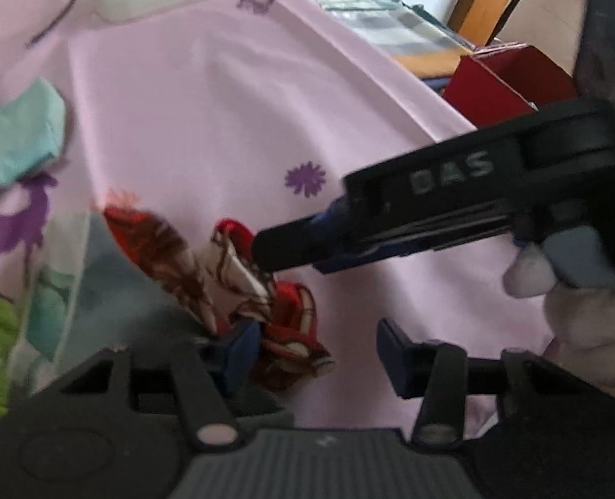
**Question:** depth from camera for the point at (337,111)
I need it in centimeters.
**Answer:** 28.3 cm

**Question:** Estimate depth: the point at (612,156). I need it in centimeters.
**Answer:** 6.7 cm

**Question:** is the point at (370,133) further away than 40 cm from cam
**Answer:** nope

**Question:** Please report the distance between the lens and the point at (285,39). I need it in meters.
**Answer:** 0.336 m

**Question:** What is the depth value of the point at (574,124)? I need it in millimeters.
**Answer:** 72 mm

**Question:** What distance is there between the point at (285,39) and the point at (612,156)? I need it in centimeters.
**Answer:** 34.3 cm

